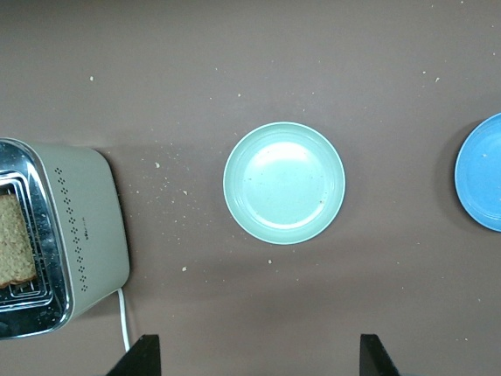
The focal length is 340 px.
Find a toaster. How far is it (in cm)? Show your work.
Pixel: (63, 184)
Endpoints: (64, 145), (64, 323)
Apparent size = 323 - 145 = 178 px
Actual size ~ 24.3 cm
Depth = focal length * actual size / apparent size = 340 * 24.3 / 178 = 46.4 cm
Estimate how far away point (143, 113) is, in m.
0.561
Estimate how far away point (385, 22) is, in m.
0.537
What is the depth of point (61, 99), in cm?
56.1
